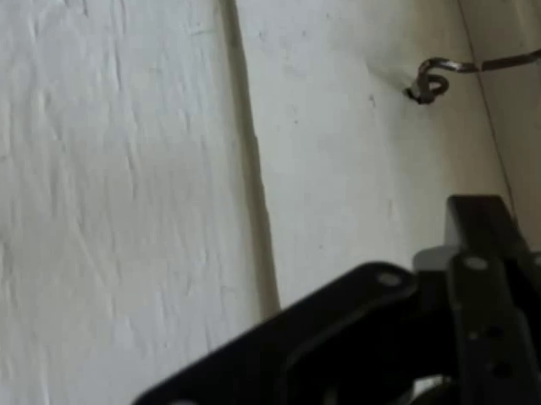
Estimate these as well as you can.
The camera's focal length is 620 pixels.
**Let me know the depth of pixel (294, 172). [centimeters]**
Its depth is about 22.4 cm.

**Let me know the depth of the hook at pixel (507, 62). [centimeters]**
Its depth is about 23.2 cm.

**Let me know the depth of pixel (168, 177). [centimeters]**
Its depth is about 21.2 cm.

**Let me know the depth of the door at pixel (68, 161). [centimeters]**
Its depth is about 20.4 cm.

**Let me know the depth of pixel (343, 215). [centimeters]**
Its depth is about 22.6 cm.

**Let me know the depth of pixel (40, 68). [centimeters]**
Its depth is about 21.0 cm.

